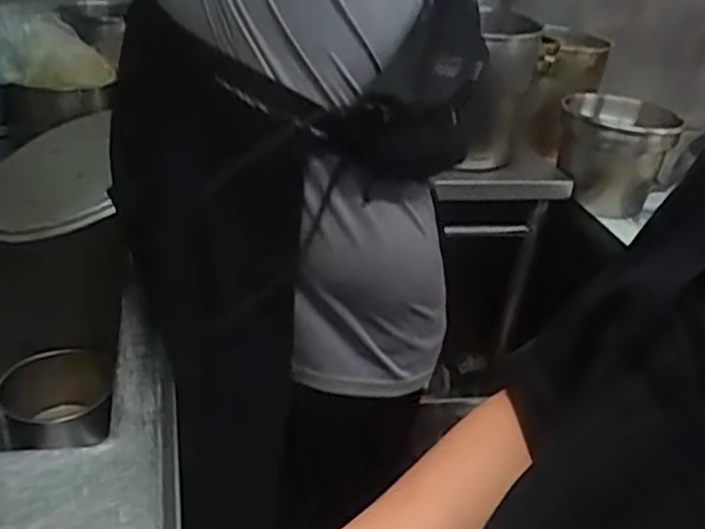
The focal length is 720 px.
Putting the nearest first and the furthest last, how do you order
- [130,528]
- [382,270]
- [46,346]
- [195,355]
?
[130,528] < [195,355] < [382,270] < [46,346]

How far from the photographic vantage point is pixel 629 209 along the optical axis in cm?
144.3

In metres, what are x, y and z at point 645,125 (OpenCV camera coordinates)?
(0.541, -0.257, 1.353)

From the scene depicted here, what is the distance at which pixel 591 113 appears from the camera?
1476 mm

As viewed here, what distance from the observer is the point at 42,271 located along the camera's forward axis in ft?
3.211

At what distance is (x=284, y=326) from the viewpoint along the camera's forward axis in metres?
0.719

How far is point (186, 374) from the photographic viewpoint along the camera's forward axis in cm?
68.2

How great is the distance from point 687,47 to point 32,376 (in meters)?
1.724

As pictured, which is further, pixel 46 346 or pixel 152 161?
pixel 46 346

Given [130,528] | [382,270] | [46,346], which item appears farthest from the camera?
[46,346]

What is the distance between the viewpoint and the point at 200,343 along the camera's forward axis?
0.668 meters

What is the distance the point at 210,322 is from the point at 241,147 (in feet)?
0.647

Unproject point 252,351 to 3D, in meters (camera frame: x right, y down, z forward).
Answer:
(-0.100, 0.087, 0.715)

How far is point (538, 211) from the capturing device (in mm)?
1416

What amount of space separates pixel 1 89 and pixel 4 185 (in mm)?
235

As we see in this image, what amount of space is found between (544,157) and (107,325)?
102.0 cm

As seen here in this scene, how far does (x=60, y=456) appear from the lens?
0.652 m

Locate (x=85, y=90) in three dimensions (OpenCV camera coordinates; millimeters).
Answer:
(-498, -323, 1320)

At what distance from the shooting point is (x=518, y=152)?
60.65 inches

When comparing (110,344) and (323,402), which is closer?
(323,402)

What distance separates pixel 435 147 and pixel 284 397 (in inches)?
12.05
